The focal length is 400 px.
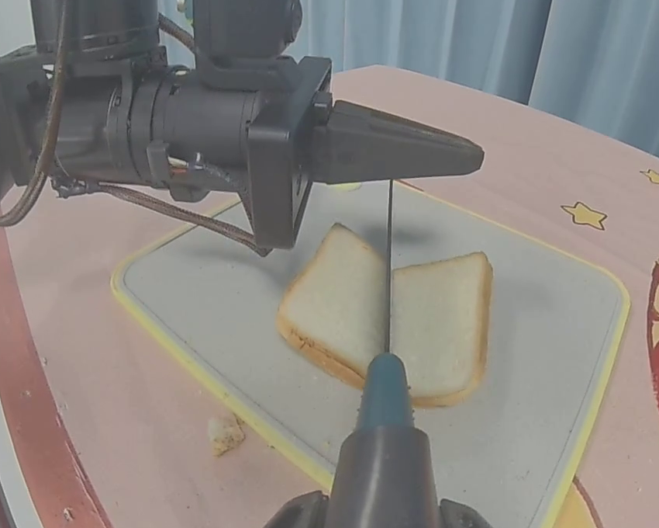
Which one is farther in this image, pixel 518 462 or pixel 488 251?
pixel 488 251

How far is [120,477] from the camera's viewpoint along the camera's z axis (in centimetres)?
14.0

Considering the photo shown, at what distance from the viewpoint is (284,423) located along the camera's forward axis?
0.15 m

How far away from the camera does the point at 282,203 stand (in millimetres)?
147

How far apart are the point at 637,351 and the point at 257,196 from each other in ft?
0.66

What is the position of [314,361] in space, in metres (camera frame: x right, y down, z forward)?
(-0.007, 0.043, 0.175)

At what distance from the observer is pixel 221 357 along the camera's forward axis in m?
0.18

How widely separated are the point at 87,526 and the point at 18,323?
0.14m

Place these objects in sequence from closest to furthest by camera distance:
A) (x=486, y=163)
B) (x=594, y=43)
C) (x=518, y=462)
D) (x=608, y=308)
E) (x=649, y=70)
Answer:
(x=518, y=462) < (x=608, y=308) < (x=486, y=163) < (x=649, y=70) < (x=594, y=43)

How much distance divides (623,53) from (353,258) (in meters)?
0.91

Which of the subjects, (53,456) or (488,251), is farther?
(488,251)

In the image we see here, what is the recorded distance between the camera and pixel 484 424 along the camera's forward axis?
0.484 feet

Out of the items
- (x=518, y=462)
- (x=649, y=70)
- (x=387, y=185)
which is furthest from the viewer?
(x=649, y=70)

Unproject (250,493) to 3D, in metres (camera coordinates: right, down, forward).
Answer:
(-0.031, 0.084, 0.135)

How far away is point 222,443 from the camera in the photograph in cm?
14.9

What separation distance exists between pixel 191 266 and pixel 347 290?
0.325 feet

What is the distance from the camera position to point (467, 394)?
157 millimetres

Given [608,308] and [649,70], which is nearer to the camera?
[608,308]

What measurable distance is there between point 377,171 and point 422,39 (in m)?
1.13

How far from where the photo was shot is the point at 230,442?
0.492ft

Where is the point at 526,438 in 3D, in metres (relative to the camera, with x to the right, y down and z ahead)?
(0.078, 0.070, 0.141)

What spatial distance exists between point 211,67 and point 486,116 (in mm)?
378

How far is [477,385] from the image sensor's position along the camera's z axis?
0.16 metres
